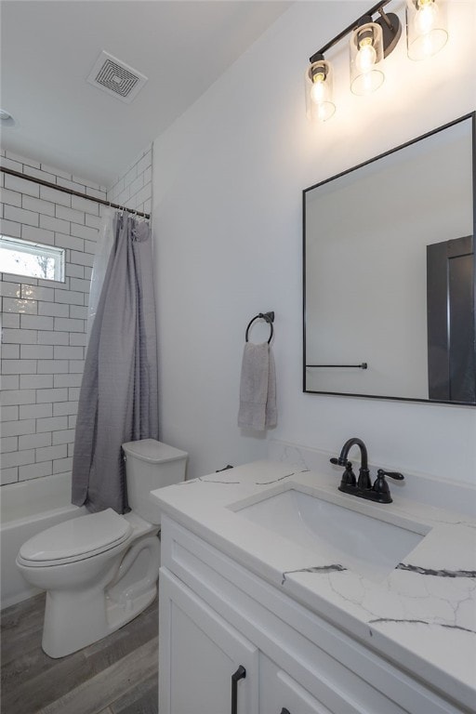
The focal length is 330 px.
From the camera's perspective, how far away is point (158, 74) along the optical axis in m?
1.67

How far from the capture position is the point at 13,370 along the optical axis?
87.5 inches

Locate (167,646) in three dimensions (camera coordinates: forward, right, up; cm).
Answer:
(90, -19, -80)

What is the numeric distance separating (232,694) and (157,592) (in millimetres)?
1227

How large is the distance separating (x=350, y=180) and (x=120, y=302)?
4.66ft

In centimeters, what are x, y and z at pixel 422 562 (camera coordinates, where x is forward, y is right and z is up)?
(61, 35, -39)

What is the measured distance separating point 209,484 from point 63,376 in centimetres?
192

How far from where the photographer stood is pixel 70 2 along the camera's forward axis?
4.42ft

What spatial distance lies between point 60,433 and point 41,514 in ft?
2.28

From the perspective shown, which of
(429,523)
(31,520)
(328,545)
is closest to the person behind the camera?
(429,523)

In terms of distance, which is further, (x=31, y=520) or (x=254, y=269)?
(x=31, y=520)

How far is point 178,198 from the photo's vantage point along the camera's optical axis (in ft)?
6.36

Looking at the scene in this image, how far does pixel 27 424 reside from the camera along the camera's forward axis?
2.28m

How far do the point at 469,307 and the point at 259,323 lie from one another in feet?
2.50

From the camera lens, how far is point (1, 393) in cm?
218

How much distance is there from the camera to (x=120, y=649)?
1.39 meters

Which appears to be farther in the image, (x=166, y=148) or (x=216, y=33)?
(x=166, y=148)

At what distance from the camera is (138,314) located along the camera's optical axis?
6.77 feet

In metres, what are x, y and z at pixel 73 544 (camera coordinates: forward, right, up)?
(1.38, -0.69, -0.79)

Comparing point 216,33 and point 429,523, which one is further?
point 216,33

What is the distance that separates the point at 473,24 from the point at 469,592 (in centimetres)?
133

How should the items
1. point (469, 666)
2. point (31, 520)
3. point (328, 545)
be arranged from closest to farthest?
point (469, 666), point (328, 545), point (31, 520)

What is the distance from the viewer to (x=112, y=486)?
6.01 ft
